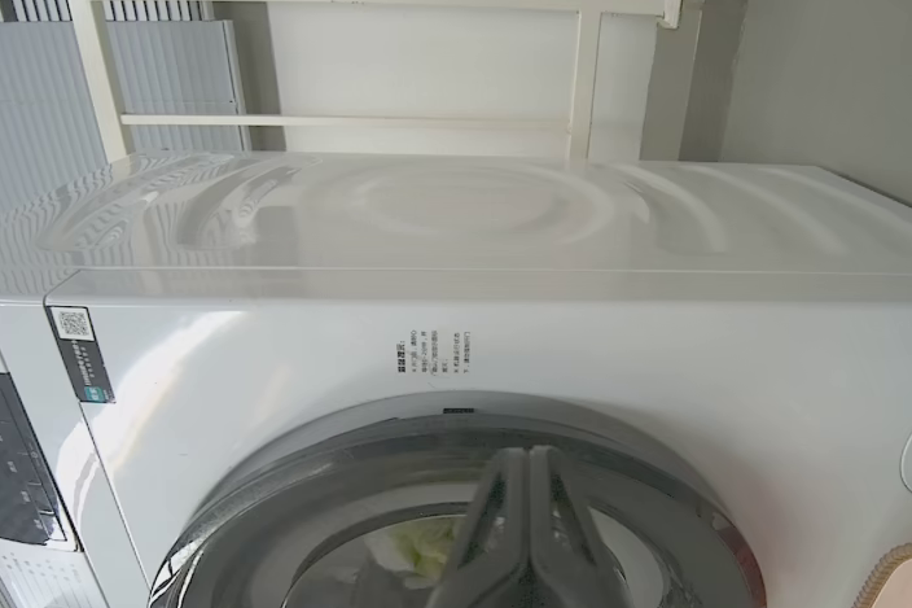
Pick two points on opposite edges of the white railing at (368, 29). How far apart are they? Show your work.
Physical span ≈ 74.2 cm
Edge pixels: (74, 29), (599, 29)
Apparent span = 599 - 74 = 525 px
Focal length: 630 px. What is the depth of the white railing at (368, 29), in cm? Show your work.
Depth = focal length · physical span / apparent span = 630 · 74.2 / 525 = 89.0 cm
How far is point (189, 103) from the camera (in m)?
1.012
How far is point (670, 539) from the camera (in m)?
0.416
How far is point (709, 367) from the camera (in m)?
0.399
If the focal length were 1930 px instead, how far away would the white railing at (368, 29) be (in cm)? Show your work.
Depth = focal length · physical span / apparent span = 1930 · 74.2 / 525 = 272.8 cm
